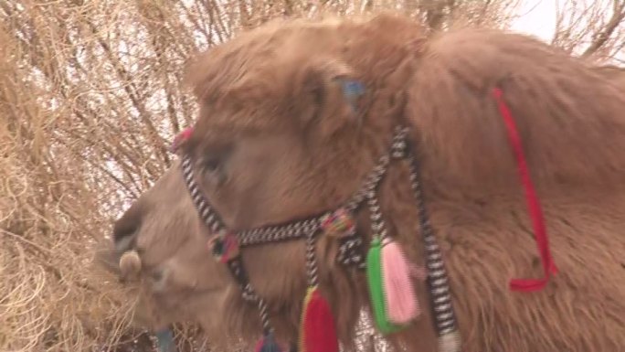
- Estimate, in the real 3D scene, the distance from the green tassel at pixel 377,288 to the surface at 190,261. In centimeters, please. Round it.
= 50
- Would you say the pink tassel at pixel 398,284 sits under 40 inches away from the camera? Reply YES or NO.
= NO
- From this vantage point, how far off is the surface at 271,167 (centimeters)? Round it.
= 236
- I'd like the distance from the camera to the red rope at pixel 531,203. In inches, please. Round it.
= 82
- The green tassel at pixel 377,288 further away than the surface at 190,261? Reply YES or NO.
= NO
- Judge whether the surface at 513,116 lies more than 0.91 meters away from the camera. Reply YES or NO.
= YES
